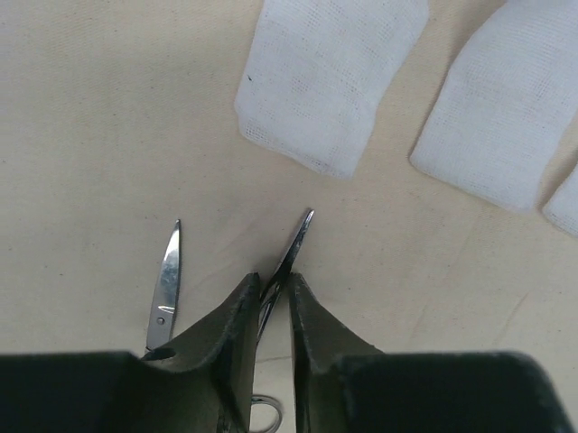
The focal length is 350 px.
Is it the case that pixel <338, 138> lies farther from the camera than pixel <194, 294>?
=> No.
Depth to pixel <447, 209>, please.
=> 13.6 cm.
Judging from the image, how far is pixel <338, 138> from pixel <269, 211>?
=> 3.9 cm.
How far back from the lens is pixel <209, 236>?
=> 14.1 cm.
What distance separates pixel <269, 91> from pixel <433, 325>?
=> 12.0 cm.
Which is at a greater distance from the camera, pixel <269, 91> or pixel <433, 325>?
=> Pixel <433, 325>.
Pixel <269, 211> is how far from the camera?
=> 13.7 cm.
